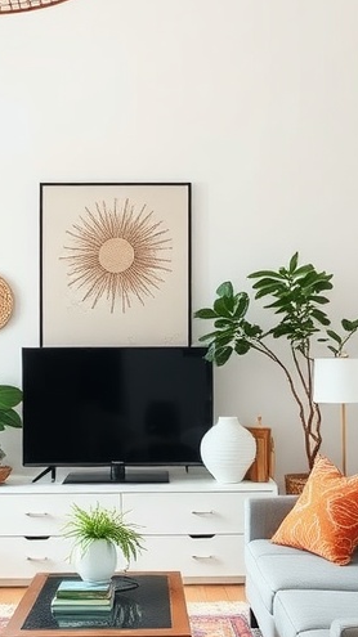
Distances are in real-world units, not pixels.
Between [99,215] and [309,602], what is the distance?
3029mm

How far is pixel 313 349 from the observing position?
5.80 meters

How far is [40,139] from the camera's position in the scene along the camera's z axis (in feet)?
19.1

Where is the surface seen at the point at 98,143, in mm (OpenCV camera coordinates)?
(-472, -1022, 5818)

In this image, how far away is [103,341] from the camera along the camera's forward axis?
18.8 feet

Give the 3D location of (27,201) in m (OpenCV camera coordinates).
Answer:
(-0.89, -0.69, 5.81)

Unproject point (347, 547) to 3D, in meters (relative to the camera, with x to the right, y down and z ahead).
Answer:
(0.68, 0.92, 3.95)

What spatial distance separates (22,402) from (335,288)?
193 cm

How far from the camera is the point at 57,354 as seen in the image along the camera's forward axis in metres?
5.53

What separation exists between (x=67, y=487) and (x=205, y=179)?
1.96m

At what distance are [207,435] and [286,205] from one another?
1459mm

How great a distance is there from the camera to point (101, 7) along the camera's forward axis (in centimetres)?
583

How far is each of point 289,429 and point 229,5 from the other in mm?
2511

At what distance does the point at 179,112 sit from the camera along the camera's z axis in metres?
5.84

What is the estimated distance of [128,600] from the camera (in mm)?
3498

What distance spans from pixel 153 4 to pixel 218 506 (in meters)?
2.93

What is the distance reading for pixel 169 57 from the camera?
5852 millimetres

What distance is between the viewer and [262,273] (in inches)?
206
